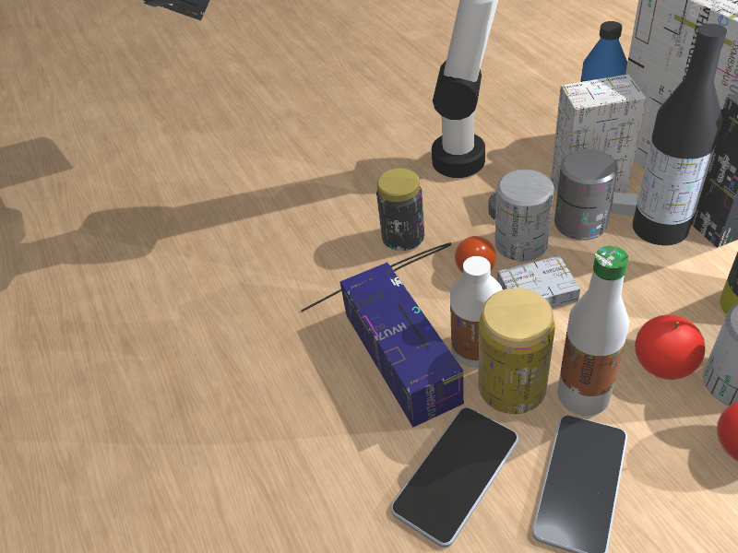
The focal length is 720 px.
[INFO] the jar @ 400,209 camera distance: 97.3 centimeters.
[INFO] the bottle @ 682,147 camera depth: 87.5 centimeters.
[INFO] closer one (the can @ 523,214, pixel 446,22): The can @ 523,214.
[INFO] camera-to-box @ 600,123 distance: 97.0 centimeters.
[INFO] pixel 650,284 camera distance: 94.9 centimeters.
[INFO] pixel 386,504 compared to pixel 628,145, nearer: Pixel 386,504.
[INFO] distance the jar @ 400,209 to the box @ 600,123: 29.4 centimeters.
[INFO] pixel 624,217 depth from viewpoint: 104.0 centimeters.
